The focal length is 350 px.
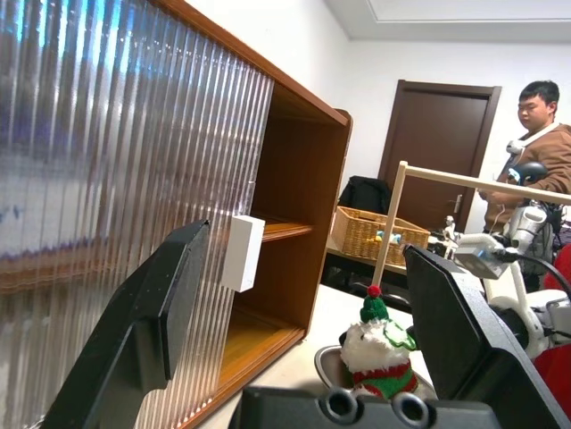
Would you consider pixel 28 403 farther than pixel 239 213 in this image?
No

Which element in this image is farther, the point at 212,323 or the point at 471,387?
the point at 212,323

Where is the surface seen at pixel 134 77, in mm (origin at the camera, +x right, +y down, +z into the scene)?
(-77, -72, 180)

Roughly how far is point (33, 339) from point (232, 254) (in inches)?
5.59

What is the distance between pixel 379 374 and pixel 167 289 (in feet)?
1.086

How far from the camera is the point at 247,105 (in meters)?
0.265

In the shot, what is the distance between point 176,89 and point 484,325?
0.194 m

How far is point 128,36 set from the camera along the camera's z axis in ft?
0.560

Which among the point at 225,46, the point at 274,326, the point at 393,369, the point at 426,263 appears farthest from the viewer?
the point at 274,326

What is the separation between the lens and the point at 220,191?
0.859 feet

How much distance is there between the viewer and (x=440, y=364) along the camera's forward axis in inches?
3.41

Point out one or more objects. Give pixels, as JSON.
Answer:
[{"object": "person", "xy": [534, 134]}]

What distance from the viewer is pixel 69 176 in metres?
0.164

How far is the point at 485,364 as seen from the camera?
0.072 m

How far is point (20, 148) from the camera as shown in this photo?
0.143m

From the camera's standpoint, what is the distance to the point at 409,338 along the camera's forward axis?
359 millimetres

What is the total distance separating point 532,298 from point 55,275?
16.91 inches

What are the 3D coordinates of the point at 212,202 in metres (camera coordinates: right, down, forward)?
(-0.052, -0.010, 0.256)
